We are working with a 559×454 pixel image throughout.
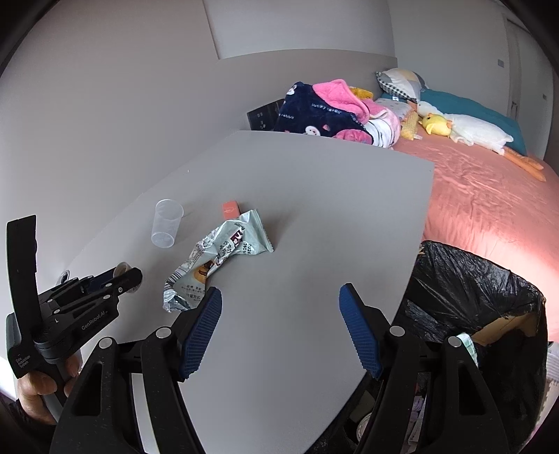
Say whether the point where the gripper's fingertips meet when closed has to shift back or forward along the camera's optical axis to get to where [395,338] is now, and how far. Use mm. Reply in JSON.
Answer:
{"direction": "back", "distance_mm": 63}

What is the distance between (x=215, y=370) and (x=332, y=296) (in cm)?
11.7

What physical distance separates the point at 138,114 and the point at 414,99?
1.75 m

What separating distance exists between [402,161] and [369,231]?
181mm

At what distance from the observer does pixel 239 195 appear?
0.30 m

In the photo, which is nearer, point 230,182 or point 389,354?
point 389,354

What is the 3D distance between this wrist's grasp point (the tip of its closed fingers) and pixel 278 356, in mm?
60

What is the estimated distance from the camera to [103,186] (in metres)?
0.32

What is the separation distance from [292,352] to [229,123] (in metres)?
0.55

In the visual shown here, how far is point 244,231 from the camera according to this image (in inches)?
8.31

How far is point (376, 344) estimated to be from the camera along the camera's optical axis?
67mm

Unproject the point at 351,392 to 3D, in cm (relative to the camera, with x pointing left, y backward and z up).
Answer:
(-5.2, -11.7, -11.3)

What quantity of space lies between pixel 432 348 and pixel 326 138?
1.338ft

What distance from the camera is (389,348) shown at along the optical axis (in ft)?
0.22

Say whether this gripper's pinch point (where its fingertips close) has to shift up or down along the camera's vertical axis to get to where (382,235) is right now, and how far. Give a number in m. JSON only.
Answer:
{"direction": "up", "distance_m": 0.037}

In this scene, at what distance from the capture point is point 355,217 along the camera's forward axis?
0.764ft

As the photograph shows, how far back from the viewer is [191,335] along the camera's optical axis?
7.3 cm

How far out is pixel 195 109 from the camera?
16.45 inches

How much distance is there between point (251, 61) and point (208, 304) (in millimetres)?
649

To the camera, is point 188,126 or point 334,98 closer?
point 188,126

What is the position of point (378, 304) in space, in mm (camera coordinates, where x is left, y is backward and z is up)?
(-83, -160, -58)

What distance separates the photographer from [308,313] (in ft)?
0.55

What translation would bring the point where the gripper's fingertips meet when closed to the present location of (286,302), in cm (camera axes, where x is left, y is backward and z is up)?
(-0.5, -5.0, -2.2)

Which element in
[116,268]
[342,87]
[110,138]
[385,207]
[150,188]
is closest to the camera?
[116,268]

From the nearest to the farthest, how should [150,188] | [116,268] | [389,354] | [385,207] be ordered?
1. [389,354]
2. [116,268]
3. [385,207]
4. [150,188]

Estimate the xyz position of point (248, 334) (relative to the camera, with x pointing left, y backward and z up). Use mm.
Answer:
(25, -164, -82)

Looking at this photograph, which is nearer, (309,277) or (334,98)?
(309,277)
